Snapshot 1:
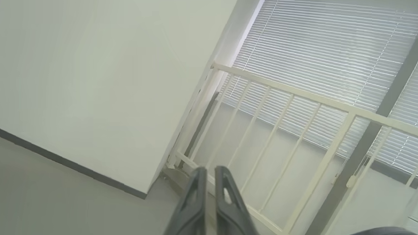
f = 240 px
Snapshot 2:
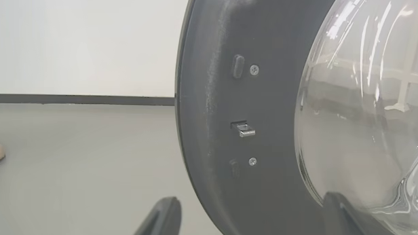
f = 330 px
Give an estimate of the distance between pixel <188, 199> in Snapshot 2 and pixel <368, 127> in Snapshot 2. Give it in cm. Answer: 69 cm
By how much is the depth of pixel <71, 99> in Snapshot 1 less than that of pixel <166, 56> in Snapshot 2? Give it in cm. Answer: 22 cm
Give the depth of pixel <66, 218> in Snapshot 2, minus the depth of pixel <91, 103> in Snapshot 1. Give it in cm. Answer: -53 cm
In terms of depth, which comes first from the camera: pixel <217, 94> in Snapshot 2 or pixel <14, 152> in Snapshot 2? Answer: pixel <217, 94> in Snapshot 2
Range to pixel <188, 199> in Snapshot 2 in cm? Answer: 89 cm
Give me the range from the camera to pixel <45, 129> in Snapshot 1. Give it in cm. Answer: 133 cm
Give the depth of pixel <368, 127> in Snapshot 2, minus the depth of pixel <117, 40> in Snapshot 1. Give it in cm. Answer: -109 cm
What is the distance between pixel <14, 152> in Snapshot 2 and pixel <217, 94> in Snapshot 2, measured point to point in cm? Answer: 111 cm
